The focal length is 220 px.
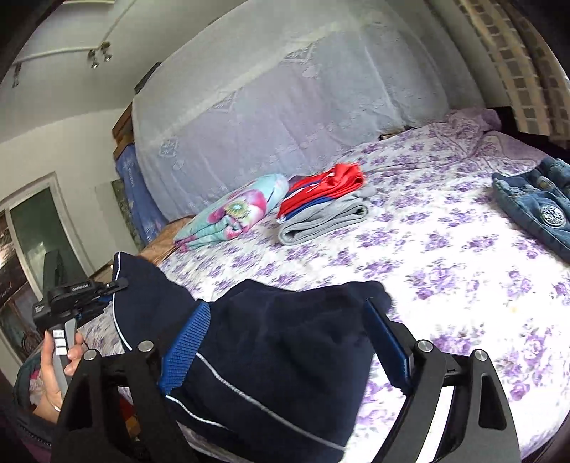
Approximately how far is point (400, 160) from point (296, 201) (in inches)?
16.82

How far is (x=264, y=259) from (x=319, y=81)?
756mm

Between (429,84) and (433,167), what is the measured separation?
15.47 inches

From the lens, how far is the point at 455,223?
0.278 metres

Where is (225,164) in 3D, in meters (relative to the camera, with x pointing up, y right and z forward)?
(0.404, -0.309, 1.045)

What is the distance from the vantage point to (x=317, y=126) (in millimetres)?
820

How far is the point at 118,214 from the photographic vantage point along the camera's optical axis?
4.940ft

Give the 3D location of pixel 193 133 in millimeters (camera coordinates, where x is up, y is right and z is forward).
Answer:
(585, -490, 991)

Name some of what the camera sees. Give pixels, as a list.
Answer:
- bunched pants (278, 356)

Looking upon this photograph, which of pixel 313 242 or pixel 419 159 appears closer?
pixel 313 242

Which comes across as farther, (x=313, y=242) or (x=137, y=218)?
(x=137, y=218)

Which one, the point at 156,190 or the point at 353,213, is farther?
the point at 156,190

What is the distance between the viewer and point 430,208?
0.359m

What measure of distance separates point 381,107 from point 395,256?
0.677 m

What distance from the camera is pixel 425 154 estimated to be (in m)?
0.588

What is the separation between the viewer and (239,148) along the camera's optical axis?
0.984 meters

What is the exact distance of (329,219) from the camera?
472 millimetres

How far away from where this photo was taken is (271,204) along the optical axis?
2.792ft
